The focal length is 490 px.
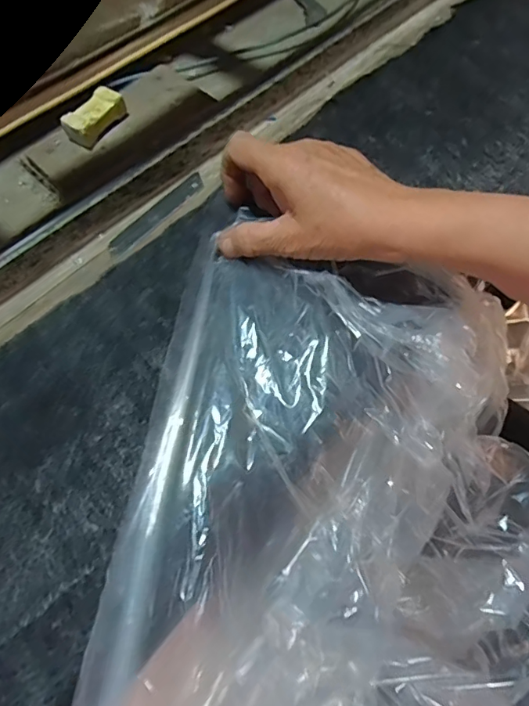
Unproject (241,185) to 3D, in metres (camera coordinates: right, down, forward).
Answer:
(-0.016, -0.119, 0.349)

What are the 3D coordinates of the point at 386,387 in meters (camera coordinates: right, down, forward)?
(0.068, 0.019, 0.272)

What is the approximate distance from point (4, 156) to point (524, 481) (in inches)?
18.51

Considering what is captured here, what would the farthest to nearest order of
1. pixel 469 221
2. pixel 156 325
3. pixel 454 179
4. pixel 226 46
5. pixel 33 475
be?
pixel 226 46, pixel 454 179, pixel 156 325, pixel 33 475, pixel 469 221

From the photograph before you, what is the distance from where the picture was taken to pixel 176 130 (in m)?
0.369

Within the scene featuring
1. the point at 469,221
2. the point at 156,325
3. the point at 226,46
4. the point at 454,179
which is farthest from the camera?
the point at 226,46

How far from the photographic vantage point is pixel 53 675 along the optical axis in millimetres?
244

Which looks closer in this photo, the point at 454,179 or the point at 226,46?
the point at 454,179

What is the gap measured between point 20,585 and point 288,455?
0.159 meters

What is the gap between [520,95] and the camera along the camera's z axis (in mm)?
411

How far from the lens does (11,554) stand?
0.268 meters

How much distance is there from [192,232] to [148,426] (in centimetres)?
14.8

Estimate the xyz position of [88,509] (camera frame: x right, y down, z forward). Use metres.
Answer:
(-0.100, 0.088, 0.278)

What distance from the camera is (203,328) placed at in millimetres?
324

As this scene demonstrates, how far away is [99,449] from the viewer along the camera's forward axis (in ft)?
0.962

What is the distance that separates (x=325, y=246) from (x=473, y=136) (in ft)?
0.629

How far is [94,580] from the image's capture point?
26.1 cm

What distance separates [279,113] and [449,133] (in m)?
0.141

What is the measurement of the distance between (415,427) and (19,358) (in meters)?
0.251

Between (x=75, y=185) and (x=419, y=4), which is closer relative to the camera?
(x=75, y=185)

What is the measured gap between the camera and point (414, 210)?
271mm

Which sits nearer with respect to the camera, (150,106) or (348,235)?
(348,235)

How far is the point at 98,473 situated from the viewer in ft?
0.942
